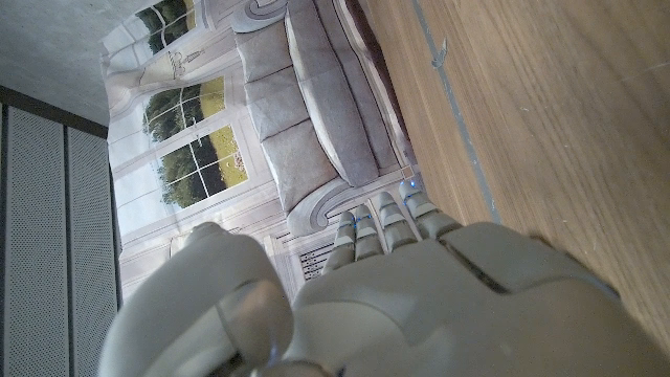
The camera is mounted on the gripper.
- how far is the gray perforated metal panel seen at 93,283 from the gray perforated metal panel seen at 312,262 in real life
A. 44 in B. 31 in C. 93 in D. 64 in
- A. 44 in
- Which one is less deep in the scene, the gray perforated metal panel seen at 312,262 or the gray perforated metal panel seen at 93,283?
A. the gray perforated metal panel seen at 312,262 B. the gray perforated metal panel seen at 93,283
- A. the gray perforated metal panel seen at 312,262
